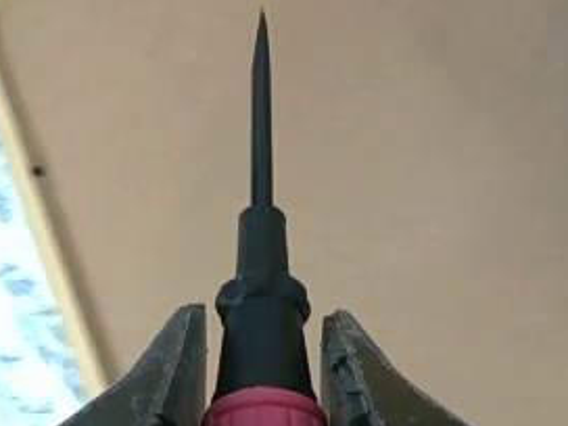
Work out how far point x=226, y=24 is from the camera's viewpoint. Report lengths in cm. 27.3 cm.
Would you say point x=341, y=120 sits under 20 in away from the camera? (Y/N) Y.
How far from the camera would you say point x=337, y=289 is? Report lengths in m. 0.261 m.
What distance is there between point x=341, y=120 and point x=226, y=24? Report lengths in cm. 5.5 cm.
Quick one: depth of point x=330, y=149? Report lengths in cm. 25.5 cm.
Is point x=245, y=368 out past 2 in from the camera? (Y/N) Y.
